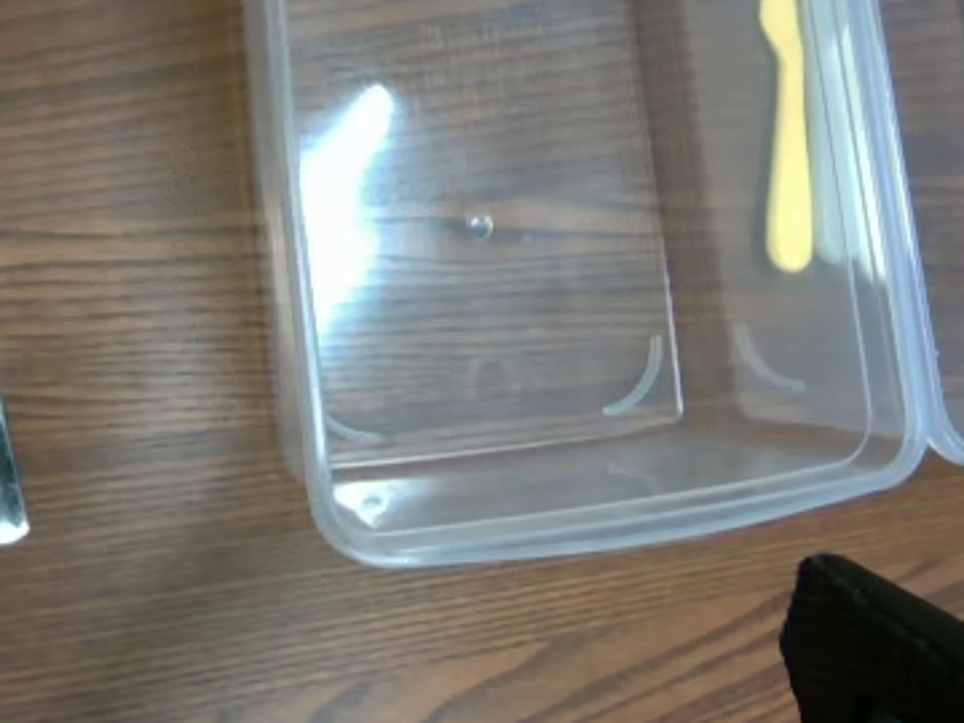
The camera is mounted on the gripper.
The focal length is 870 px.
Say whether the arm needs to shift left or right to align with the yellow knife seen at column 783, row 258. right
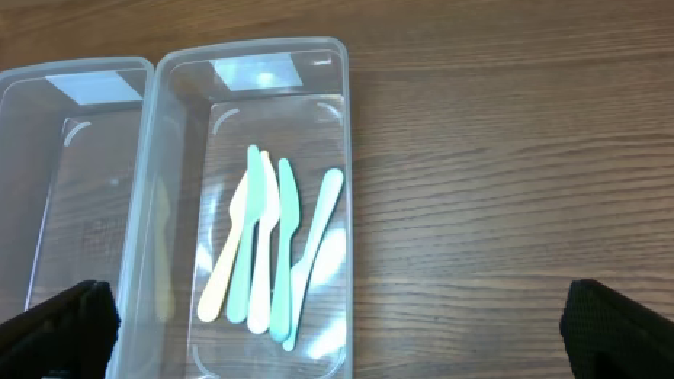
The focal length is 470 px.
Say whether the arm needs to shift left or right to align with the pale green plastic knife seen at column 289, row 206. left
